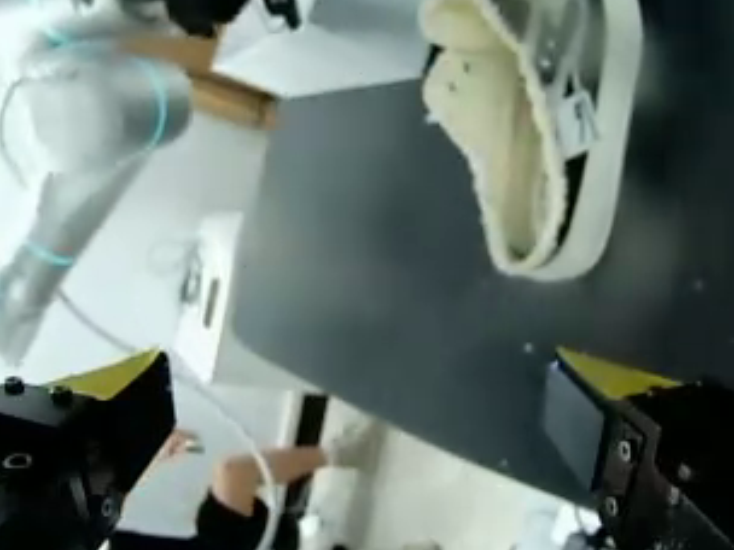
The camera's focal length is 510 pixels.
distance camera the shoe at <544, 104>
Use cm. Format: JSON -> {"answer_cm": 25.7}
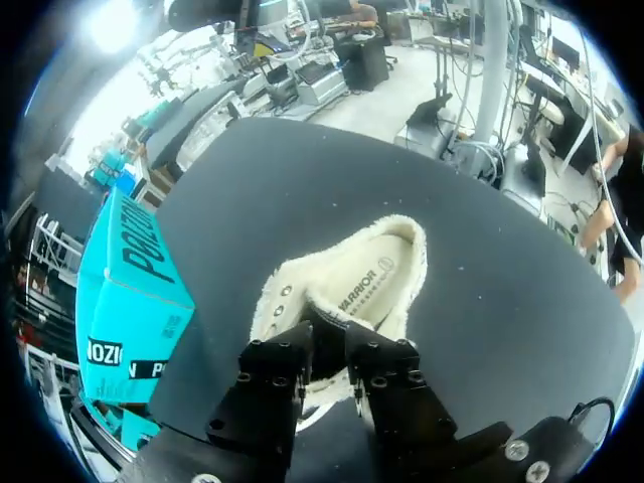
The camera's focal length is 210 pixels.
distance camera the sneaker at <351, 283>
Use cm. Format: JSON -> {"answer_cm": 19.3}
